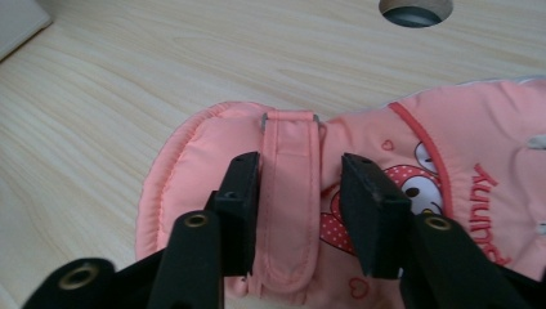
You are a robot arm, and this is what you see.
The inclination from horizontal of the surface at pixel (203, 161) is 9°.
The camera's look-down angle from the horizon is 61°.
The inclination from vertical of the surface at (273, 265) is 67°.
